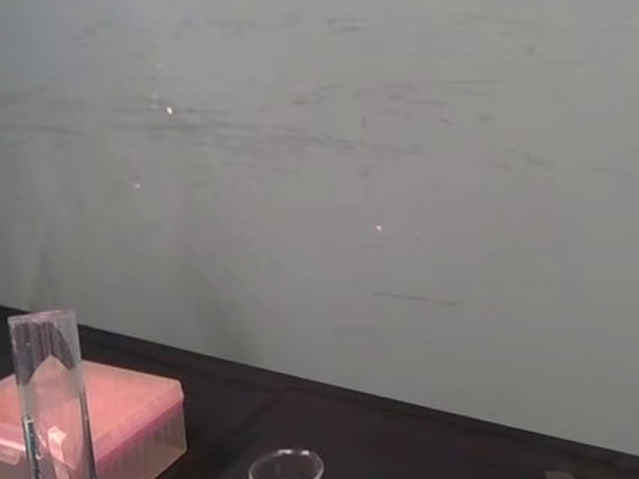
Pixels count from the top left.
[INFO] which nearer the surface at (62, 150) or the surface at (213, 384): The surface at (213, 384).
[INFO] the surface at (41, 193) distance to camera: 108.2 centimeters.
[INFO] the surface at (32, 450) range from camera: 18.0 centimeters.
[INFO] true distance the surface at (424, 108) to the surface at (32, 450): 58.2 centimeters.
